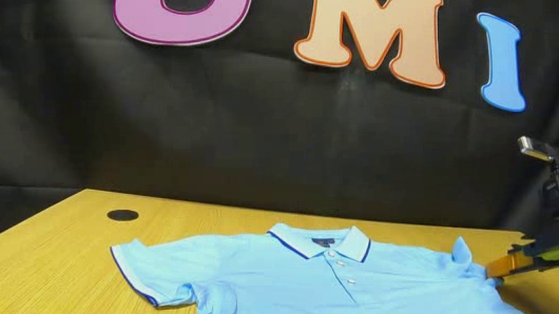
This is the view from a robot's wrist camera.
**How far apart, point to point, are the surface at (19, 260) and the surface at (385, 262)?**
49.0 cm

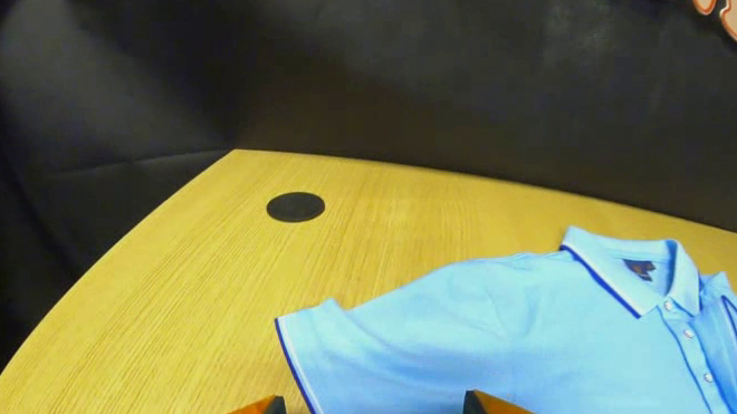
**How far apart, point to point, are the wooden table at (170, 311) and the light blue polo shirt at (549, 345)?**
24.0 cm

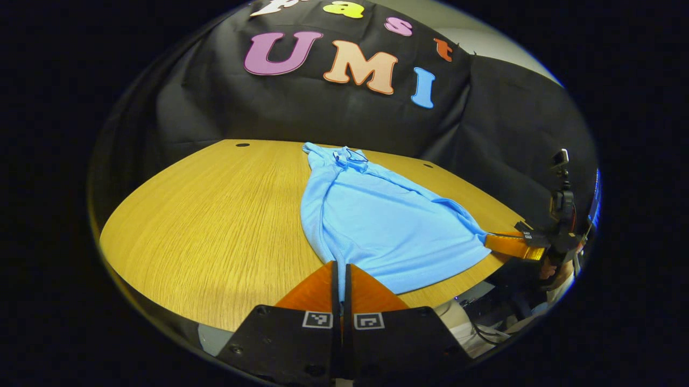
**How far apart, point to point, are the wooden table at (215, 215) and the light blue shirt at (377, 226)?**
22.9 cm

